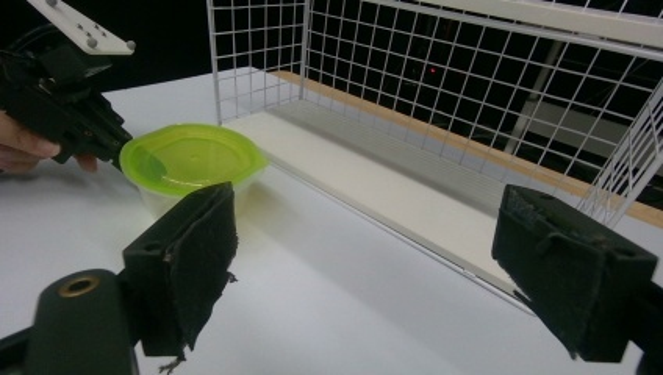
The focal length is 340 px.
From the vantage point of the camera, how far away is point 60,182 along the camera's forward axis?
12.84 inches

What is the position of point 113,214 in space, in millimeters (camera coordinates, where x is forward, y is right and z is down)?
(298, -191, 23)

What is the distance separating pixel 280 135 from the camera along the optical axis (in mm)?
426

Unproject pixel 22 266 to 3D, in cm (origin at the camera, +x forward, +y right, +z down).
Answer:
(24.5, -22.3, 5.7)

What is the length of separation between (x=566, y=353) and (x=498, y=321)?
4.6cm

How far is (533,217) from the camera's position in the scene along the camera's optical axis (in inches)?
3.18

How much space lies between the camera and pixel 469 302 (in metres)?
0.262

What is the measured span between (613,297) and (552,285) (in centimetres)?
1.2

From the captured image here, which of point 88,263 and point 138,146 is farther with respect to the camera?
point 138,146

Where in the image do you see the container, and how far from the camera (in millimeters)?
(191,164), 305 millimeters

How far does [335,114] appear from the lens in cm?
49.5

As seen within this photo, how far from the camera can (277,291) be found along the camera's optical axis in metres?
0.252

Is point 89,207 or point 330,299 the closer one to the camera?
point 330,299

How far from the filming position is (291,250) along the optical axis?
0.287 metres

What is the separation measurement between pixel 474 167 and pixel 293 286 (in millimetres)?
279

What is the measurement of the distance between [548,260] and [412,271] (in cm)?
21.4

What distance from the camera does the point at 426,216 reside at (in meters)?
0.323
